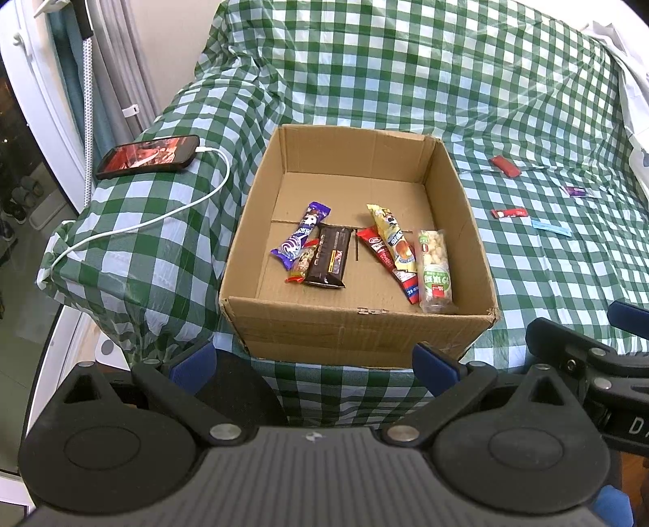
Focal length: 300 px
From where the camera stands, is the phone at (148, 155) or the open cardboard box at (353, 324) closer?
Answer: The open cardboard box
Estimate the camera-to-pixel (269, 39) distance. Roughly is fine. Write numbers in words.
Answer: Twenty-two inches
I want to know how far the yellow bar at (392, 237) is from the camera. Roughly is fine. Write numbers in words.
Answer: Fifteen inches
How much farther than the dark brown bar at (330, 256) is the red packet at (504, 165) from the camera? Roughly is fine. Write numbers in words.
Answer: Seven inches
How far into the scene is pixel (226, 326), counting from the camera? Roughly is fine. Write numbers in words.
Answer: Fifteen inches
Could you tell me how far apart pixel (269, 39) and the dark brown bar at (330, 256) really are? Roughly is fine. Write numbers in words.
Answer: Twenty-two inches
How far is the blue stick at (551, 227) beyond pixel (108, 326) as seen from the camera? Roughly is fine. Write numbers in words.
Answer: Seven inches
